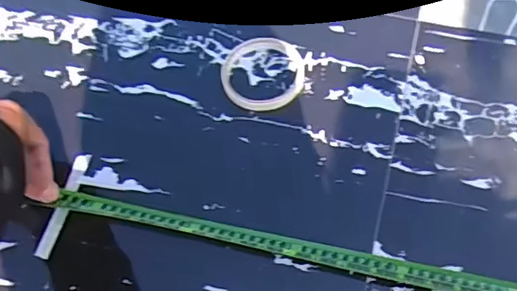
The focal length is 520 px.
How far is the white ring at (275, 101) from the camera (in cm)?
55.7
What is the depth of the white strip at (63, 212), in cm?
50.0
